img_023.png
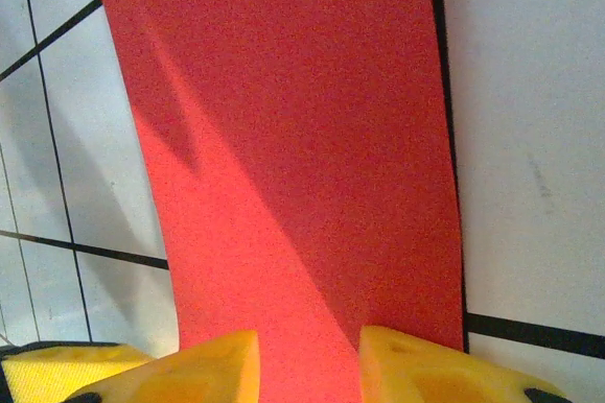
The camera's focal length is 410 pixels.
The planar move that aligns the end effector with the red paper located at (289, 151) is 0.4 centimetres to the left and 3.8 centimetres up.
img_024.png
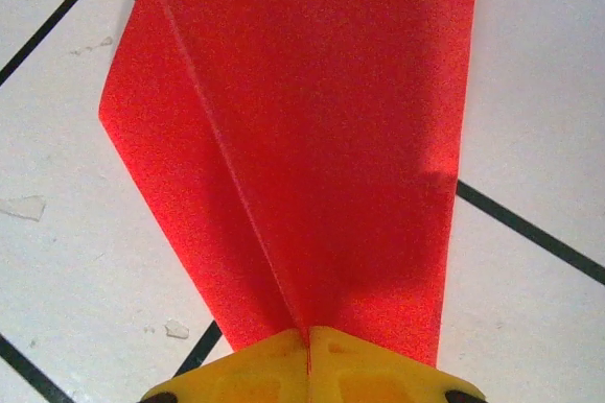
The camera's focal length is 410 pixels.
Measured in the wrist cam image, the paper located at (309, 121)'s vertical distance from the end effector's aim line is 4.2 centimetres up.
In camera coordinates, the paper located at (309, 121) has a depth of 10.9 centimetres.
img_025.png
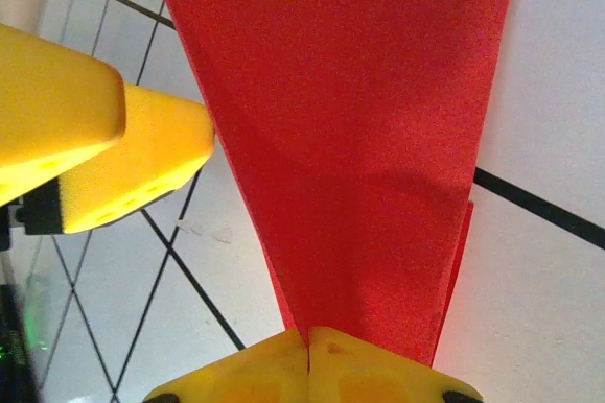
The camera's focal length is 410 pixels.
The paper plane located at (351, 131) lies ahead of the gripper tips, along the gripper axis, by 4.1 centimetres.
